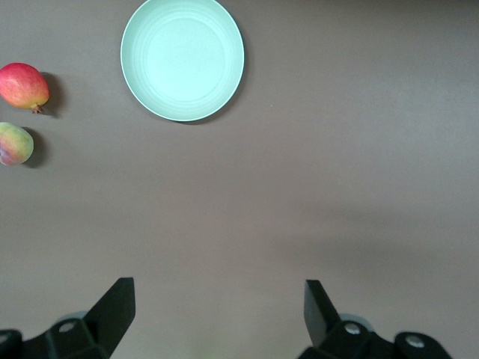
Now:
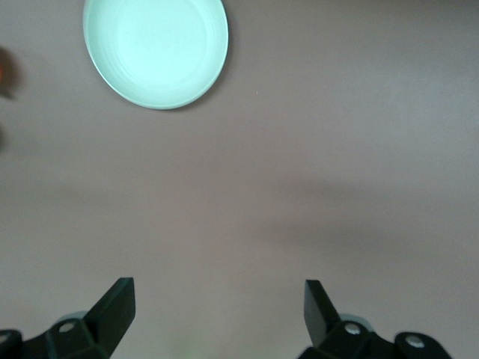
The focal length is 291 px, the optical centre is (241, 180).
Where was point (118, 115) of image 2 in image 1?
[147, 129]
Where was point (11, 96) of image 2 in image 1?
[56, 115]
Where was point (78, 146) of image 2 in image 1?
[112, 158]
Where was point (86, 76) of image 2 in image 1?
[120, 95]
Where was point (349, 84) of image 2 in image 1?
[357, 95]
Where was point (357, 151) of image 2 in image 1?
[368, 157]
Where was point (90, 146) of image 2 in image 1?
[122, 157]
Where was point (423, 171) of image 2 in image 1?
[434, 175]
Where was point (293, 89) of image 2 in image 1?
[304, 101]
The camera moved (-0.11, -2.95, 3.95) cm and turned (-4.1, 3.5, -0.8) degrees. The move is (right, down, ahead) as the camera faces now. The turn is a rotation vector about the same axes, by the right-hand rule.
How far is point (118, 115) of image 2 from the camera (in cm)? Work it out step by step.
Match in image 1: (147, 129)
Lens distortion: small
Without the rotation = (147, 129) rotated by (4.1, -3.5, 0.8) degrees = (126, 104)
Disparity in y = 104 − 115 = -11 px
Pixels from centre = 104 − 180 = -76 px
Depth = (focal length × move down − pixels from centre × move ahead) / disparity = (291 × (-2.95) − (-76) × 3.95) / (-11) = (-858.45 − (-300.2)) / (-11) = -558.25 / (-11) = 50.8 cm
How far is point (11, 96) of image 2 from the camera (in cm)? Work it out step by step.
Match in image 1: (56, 115)
Lens distortion: small
Without the rotation = (56, 115) rotated by (4.1, -3.5, 0.8) degrees = (27, 87)
Disparity in x = 27 − 11 = 16 px
Pixels from centre = 27 − 241 = -214 px
Depth = (focal length × move right − pixels from centre × move ahead) / disparity = (291 × (-0.11) − (-214) × 3.95) / 16 = (-32.01 − (-845.3)) / 16 = 813.29 / 16 = 50.8 cm
